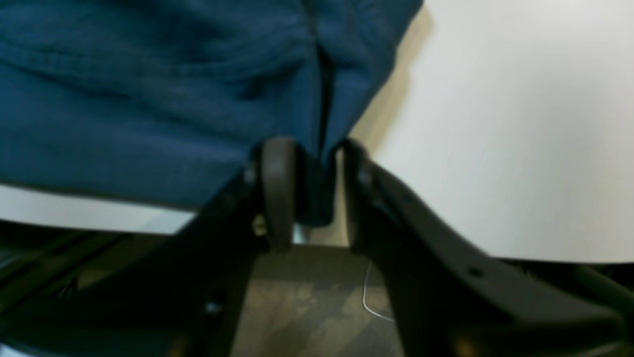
point (390, 60) distance to camera ... 10.2cm
Distance (point (537, 129), point (390, 60)) ... 7.9cm
shallower of point (217, 19) and point (555, 90) ... point (217, 19)
3D dist point (383, 126) to point (173, 108) ... 8.7cm
